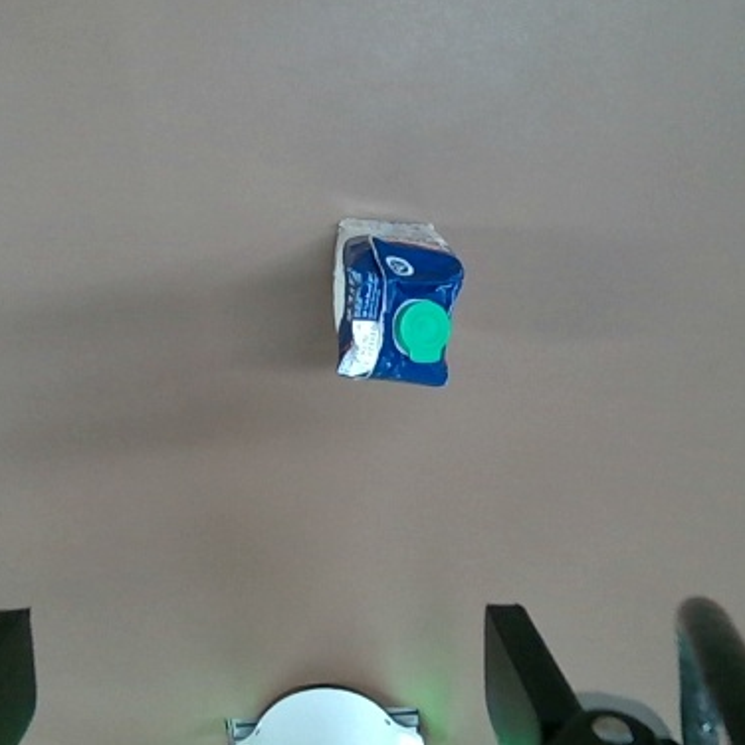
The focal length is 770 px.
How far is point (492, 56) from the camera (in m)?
0.584
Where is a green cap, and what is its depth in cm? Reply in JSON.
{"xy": [421, 321], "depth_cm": 43.1}
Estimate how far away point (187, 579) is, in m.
0.707
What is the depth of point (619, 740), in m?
0.101
